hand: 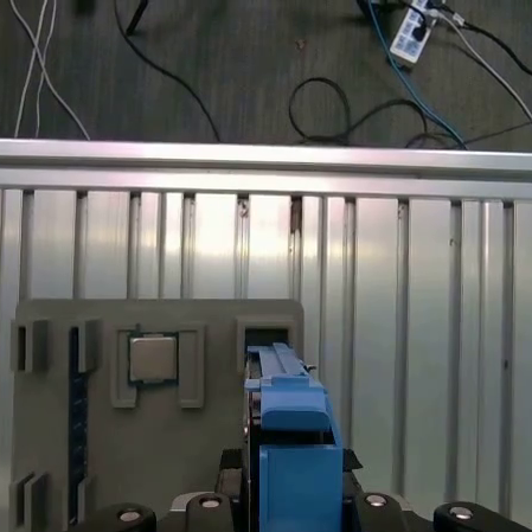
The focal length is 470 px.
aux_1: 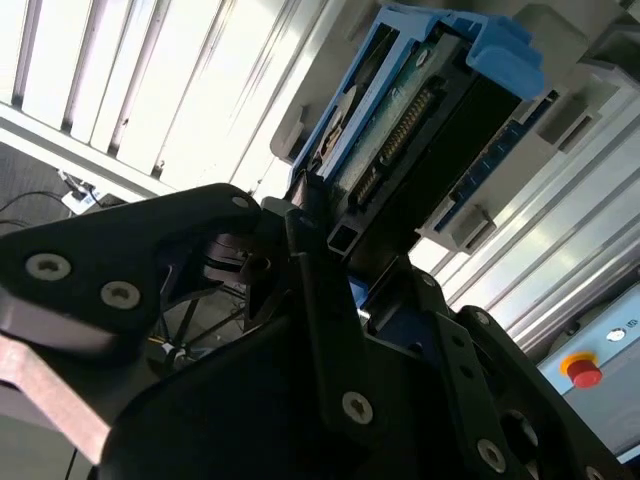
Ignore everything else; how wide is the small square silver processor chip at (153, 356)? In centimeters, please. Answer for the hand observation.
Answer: The small square silver processor chip at (153, 356): about 3.2 cm.
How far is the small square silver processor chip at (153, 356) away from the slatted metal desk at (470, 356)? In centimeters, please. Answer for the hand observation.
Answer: 23.2 cm
